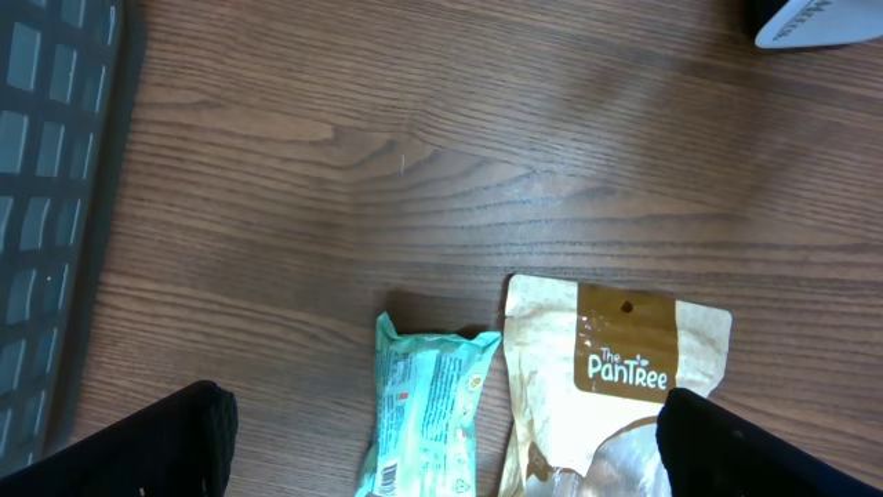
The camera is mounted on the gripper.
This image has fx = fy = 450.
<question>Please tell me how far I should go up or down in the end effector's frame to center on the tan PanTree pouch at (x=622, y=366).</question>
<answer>Move 11.1 cm down.</answer>
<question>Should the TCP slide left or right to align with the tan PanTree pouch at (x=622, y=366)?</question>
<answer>Right, judging by the image.</answer>
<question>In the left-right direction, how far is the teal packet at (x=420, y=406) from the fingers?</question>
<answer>That's 1.4 cm to the left.</answer>
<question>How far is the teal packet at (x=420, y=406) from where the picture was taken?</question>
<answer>Close to 27.4 cm.</answer>
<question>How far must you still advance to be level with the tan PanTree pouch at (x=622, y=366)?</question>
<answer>Around 14.2 cm forward.</answer>
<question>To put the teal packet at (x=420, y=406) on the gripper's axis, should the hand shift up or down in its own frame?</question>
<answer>Move down.</answer>
